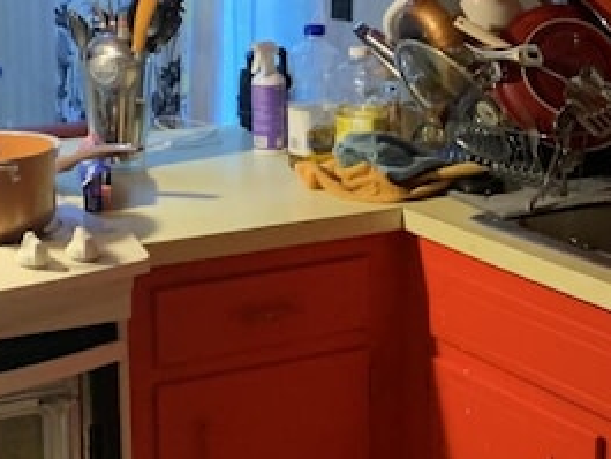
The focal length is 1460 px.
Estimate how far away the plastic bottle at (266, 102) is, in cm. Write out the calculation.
Edge pixels: (268, 41), (268, 151)
Physical size ≈ 21.8 cm
Size in pixels = 151 - 41 = 110 px
Distance = focal length × physical size / size in pixels = 1460 × 21.8 / 110 = 289.3 cm
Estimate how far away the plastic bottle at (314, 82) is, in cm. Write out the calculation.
Edge pixels: (314, 22), (309, 157)
Physical size ≈ 29.0 cm
Size in pixels = √((314 - 309)² + (157 - 22)²) = 135 px
Distance = focal length × physical size / size in pixels = 1460 × 29.0 / 135 = 313.6 cm
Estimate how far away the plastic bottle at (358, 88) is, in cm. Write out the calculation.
Edge pixels: (359, 41), (359, 136)
Physical size ≈ 18.2 cm
Size in pixels = 136 - 41 = 95 px
Distance = focal length × physical size / size in pixels = 1460 × 18.2 / 95 = 279.7 cm
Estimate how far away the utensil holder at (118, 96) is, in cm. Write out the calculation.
Edge pixels: (123, 44), (123, 154)
Physical size ≈ 20.0 cm
Size in pixels = 154 - 44 = 110 px
Distance = focal length × physical size / size in pixels = 1460 × 20.0 / 110 = 265.5 cm
